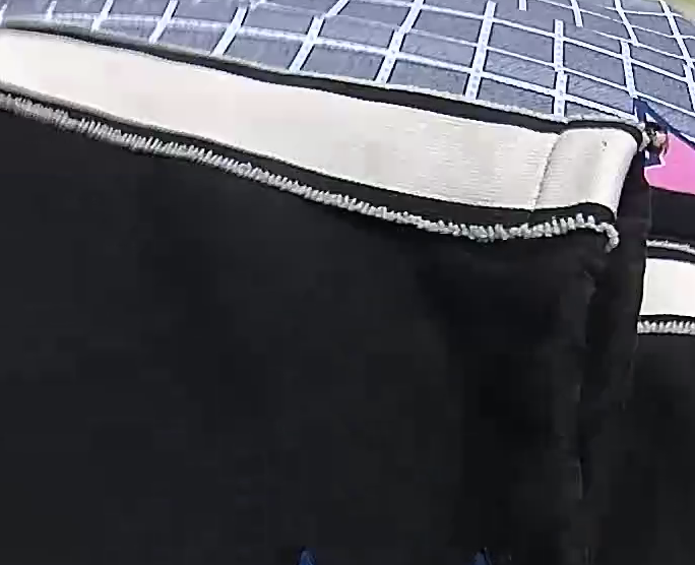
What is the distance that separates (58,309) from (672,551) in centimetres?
15.9

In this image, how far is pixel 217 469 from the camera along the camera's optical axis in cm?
11.6

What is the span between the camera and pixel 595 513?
0.114 metres

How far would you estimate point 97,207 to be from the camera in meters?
0.178

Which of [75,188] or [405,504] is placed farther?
[75,188]

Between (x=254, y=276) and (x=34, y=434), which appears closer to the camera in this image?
(x=34, y=434)

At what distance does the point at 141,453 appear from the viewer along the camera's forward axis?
0.120 metres

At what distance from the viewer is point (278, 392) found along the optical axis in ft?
0.421

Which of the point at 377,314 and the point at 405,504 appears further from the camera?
the point at 377,314

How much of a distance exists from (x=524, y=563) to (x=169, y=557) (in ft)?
0.212

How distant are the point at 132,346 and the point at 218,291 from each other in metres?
0.025

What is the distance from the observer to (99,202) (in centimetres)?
17.9

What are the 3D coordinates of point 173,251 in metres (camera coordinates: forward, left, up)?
(0.165, 0.047, 0.009)

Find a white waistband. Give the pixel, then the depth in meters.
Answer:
(254, 119), 0.199 meters

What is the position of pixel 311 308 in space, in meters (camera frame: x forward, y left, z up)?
(0.143, 0.008, -0.006)

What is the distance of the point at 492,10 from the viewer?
0.380 m

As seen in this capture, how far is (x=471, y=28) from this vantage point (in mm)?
339
